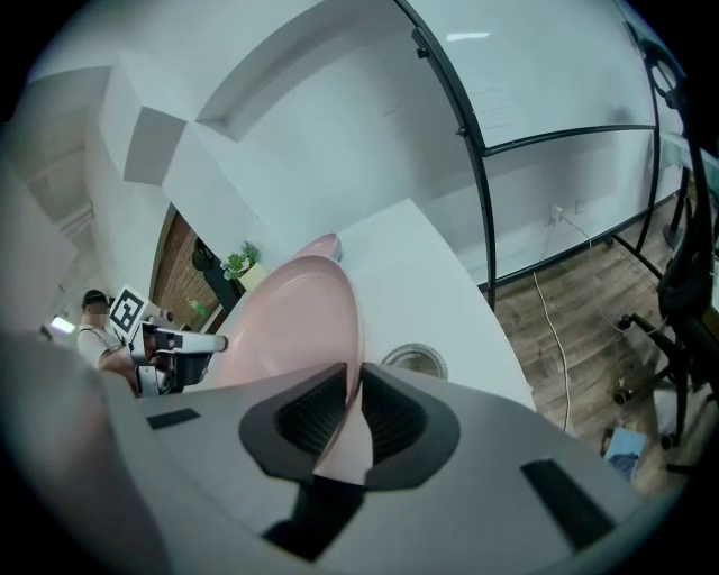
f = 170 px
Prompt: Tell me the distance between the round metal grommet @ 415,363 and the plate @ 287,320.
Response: roughly 15.3 centimeters

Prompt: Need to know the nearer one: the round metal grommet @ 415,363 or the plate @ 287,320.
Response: the round metal grommet

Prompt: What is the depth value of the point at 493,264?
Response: roughly 47.4 centimeters

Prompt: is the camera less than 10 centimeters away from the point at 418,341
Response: no

